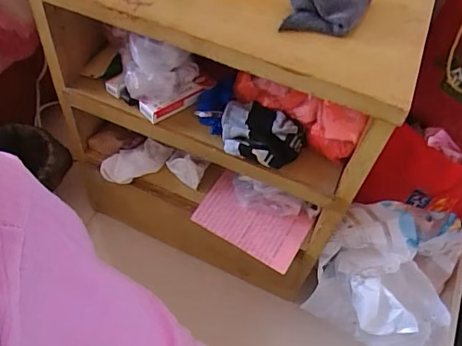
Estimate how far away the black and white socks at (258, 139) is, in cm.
71.8
